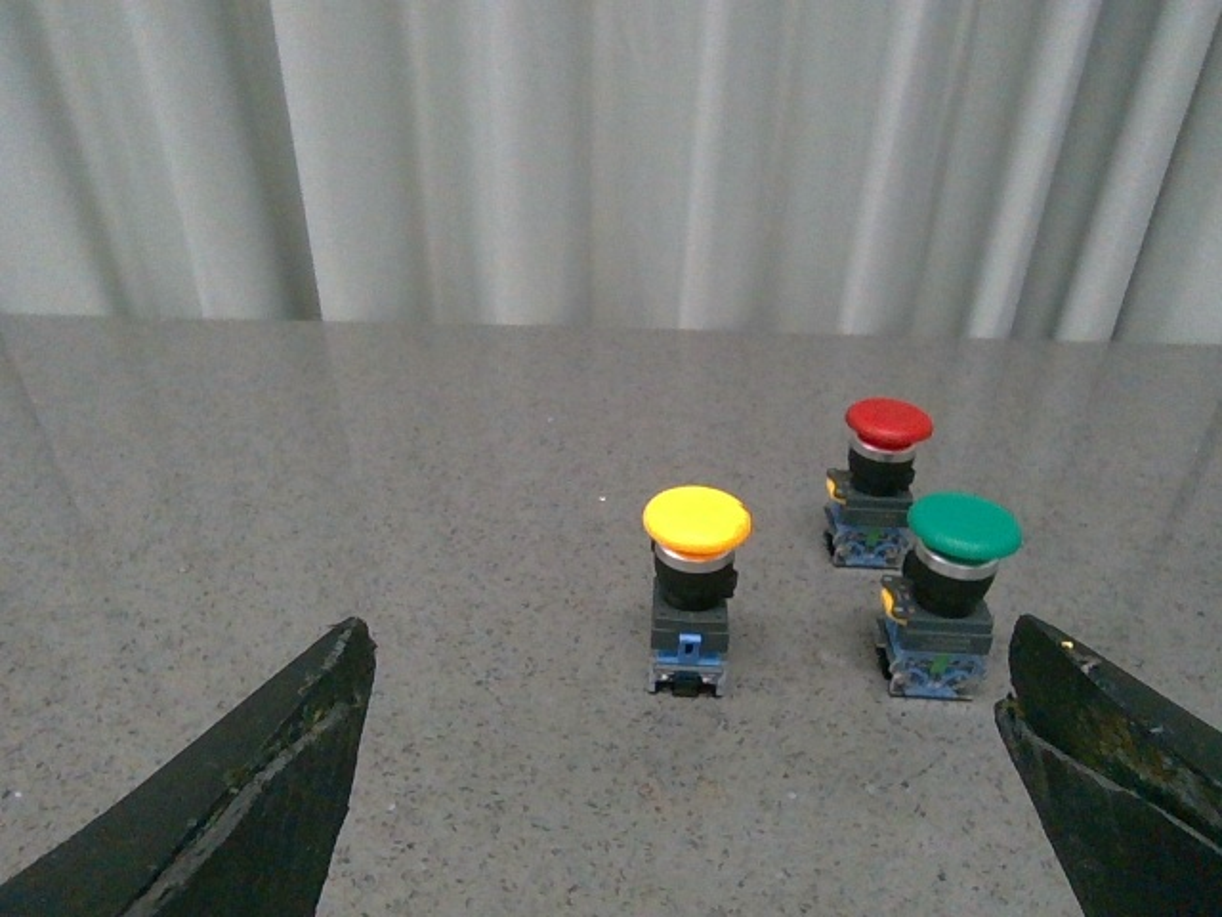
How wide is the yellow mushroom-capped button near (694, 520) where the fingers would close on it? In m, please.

~0.038 m

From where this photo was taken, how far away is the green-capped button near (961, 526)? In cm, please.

~26.6 cm

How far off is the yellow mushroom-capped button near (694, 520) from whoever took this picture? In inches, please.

~10.8 in

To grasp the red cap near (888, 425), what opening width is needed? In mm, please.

~37 mm

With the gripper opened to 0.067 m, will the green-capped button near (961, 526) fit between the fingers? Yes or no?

yes

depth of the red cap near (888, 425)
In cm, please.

~33.9 cm

